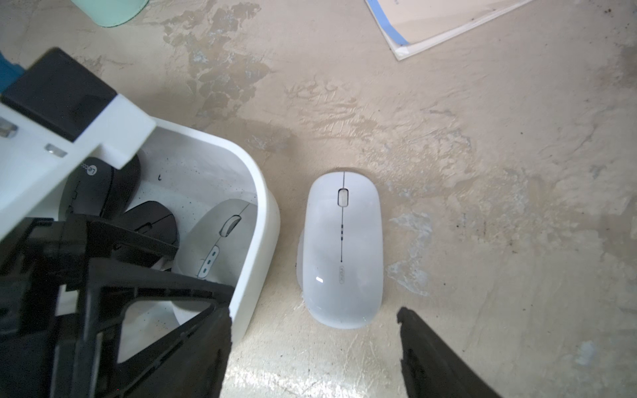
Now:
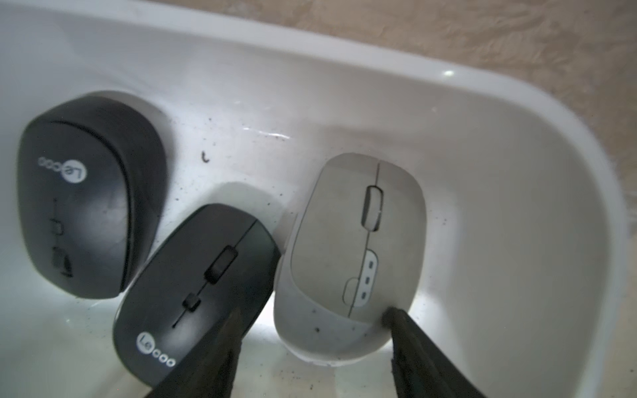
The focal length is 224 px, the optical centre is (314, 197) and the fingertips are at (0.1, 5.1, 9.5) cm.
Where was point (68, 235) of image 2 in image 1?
[77, 199]
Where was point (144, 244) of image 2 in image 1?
[111, 215]
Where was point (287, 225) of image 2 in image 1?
[190, 221]
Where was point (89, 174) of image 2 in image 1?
[97, 172]
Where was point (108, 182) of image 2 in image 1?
[103, 176]
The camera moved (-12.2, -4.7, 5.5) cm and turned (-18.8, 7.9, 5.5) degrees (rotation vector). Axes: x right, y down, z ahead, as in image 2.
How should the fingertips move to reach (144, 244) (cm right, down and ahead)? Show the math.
Match in image 1: (111, 215)
Lens distortion: small
With the camera's turn undone = (111, 215) rotated by (18.8, -7.9, -5.5) degrees = (42, 162)
Shift in x = 42 - 144 = -102 px
Pixels from centre = 42 - 314 = -272 px
Depth = (focal length × move right - pixels from centre × move ahead) / shift = (224 × (-12.2) - (-272) × 5.5) / (-102) = (-2732.8 - (-1496)) / (-102) = -1236.8 / (-102) = 12.1 cm
Right of the camera = (x - centre x) × depth / focal length = (144 - 314) × 12.1 / 224 = -9.2 cm
Down from the camera = (y - centre y) × depth / focal length = (244 - 197) × 12.1 / 224 = 2.5 cm
Offset = (right, down, depth) - fingertips = (-9.2, 2.5, 12.1) - (0.1, 5.1, 9.5) = (-9.3, -2.6, 2.6) cm
If I closed now, would that point be between the fingertips? no
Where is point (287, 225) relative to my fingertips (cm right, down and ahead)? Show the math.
Match in image 1: (190, 221)
Lens distortion: small
With the camera's turn undone = (190, 221) rotated by (18.8, -7.9, -5.5) degrees = (144, 160)
Shift in x = 144 - 287 = -143 px
Pixels from centre = 144 - 314 = -170 px
Depth = (focal length × move right - pixels from centre × move ahead) / shift = (224 × (-12.2) - (-170) × 5.5) / (-143) = (-2732.8 - (-935)) / (-143) = -1797.8 / (-143) = 12.6 cm
Right of the camera = (x - centre x) × depth / focal length = (287 - 314) × 12.6 / 224 = -1.5 cm
Down from the camera = (y - centre y) × depth / focal length = (225 - 197) × 12.6 / 224 = 1.6 cm
Offset = (right, down, depth) - fingertips = (-1.5, 1.6, 12.6) - (0.1, 5.1, 9.5) = (-1.6, -3.5, 3.1) cm
If I closed now, would that point be between the fingertips? no
